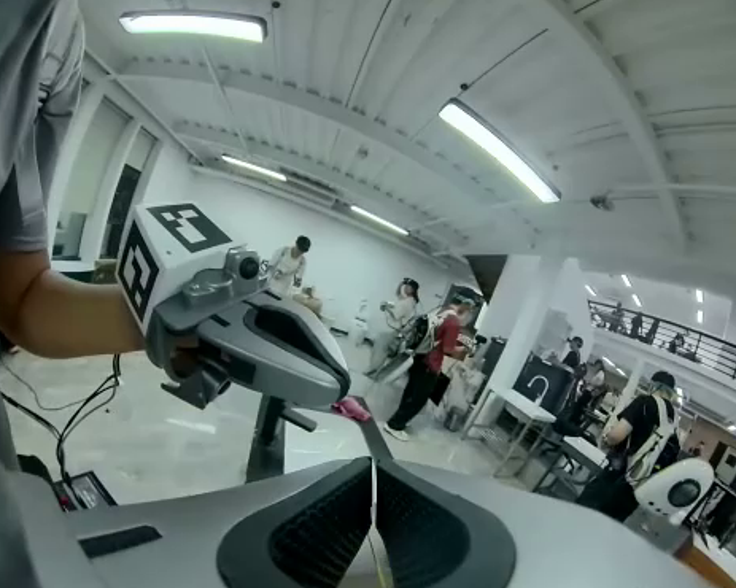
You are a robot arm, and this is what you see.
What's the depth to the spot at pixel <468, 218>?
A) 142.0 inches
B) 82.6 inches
A
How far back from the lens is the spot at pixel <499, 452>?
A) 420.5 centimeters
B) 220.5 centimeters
B
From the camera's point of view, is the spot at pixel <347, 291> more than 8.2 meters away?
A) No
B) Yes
A
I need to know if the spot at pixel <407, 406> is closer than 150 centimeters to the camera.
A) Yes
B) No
B
